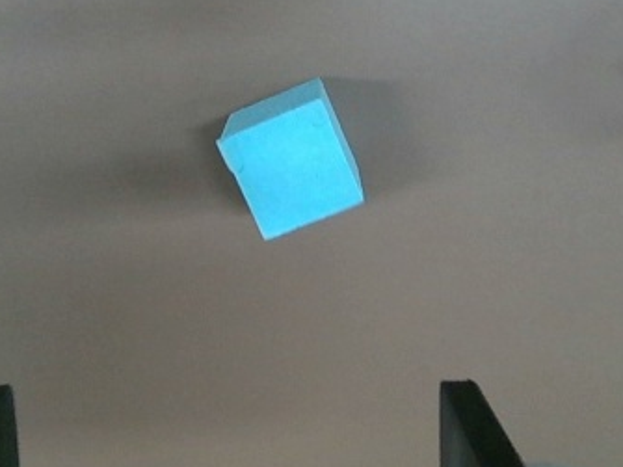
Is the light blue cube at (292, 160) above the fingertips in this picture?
yes

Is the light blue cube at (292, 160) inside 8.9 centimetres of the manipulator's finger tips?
no

